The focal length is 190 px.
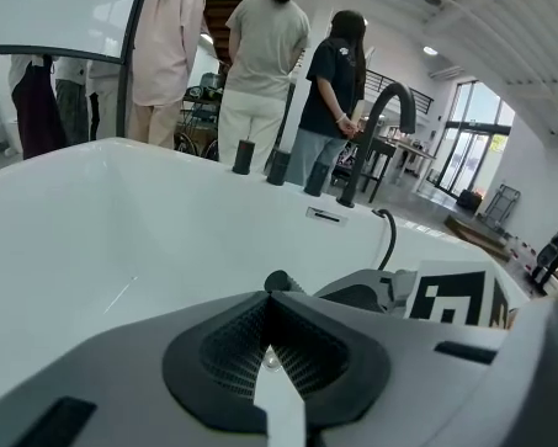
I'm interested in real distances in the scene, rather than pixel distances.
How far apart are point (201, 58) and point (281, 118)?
185.17 inches

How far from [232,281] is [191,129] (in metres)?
3.021

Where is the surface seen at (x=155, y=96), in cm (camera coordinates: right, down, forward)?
(-60.1, -61.2, 67.4)

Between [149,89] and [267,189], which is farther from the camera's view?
[149,89]

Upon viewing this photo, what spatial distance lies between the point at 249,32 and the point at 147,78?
0.535 meters

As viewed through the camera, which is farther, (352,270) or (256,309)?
(352,270)

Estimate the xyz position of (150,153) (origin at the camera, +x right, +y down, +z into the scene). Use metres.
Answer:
(-0.355, -0.189, 0.425)

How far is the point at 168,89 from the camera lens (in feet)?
2.220

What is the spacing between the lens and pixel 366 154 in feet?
1.355

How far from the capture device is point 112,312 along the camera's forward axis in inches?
16.61

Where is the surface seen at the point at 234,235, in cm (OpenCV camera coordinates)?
(-11.6, 3.3, 48.2)

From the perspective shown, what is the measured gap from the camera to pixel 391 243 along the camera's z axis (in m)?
0.474

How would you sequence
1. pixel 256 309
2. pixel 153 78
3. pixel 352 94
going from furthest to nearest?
pixel 352 94
pixel 153 78
pixel 256 309

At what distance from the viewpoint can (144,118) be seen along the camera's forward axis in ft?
2.488

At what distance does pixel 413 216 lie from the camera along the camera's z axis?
2.630m

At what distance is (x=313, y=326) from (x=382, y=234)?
478 mm

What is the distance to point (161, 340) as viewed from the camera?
0.184 ft

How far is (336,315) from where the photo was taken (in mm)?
80

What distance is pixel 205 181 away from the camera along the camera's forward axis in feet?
1.458

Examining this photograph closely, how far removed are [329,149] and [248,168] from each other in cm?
79.8

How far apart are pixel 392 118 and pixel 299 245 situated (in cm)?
556.3

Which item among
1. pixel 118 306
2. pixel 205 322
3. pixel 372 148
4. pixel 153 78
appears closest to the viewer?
pixel 205 322

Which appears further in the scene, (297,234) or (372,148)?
(372,148)
